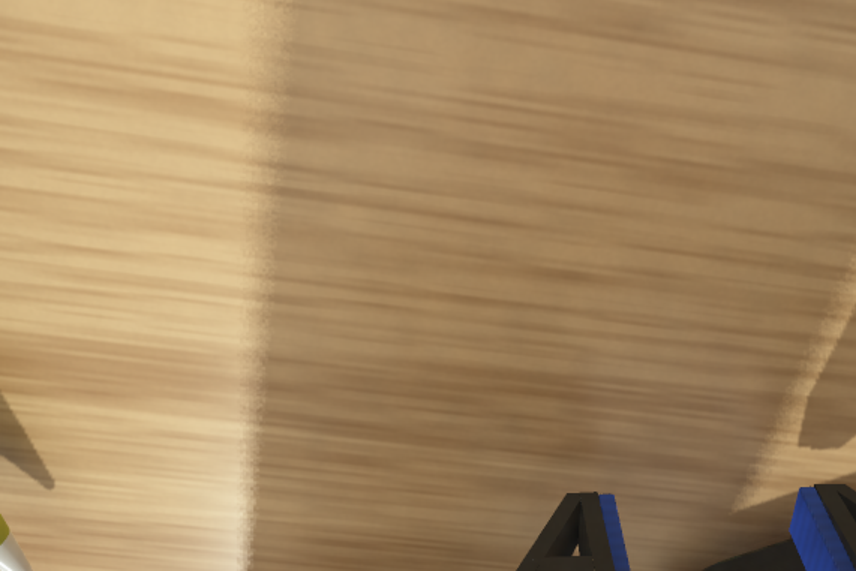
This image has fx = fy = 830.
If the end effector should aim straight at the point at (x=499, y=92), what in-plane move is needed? 1.0 inches to the left, then 2.1 inches up
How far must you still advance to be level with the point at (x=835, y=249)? 0.3 inches
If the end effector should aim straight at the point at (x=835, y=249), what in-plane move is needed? 0.5 inches to the right, then 1.3 inches up
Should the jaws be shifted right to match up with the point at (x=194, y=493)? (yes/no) No
